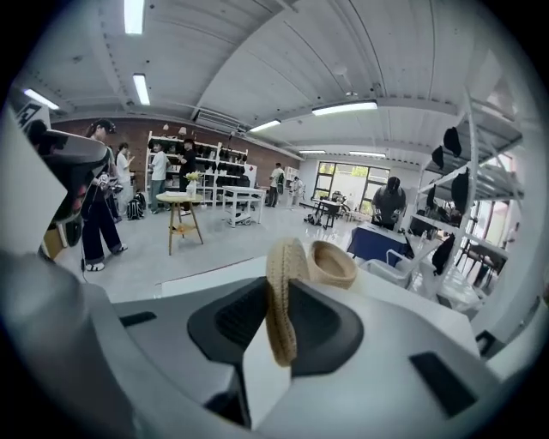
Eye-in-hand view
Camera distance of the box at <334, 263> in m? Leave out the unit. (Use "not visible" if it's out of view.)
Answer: 0.40
